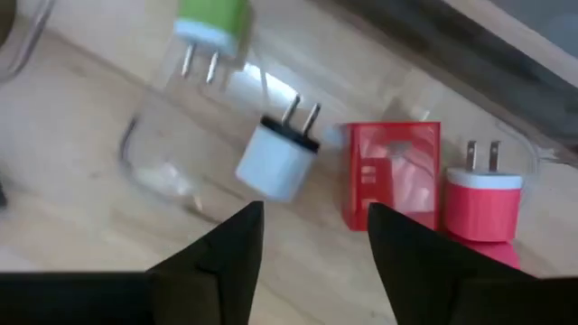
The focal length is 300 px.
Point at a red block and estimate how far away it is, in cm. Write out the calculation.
Pixel: (392, 176)
Edges: (347, 176), (440, 176)
Size in pixels = 440 - 347 = 93 px
Physical size: about 4.6 cm
Distance from the camera = focal length * physical size / size in pixels = 300 * 4.6 / 93 = 14.8 cm
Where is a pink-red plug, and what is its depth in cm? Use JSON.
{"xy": [492, 195], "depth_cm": 14.1}
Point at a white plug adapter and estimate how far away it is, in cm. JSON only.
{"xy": [281, 158], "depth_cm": 13.7}
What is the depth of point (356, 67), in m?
0.165
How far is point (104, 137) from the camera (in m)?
0.170
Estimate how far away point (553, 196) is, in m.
0.174
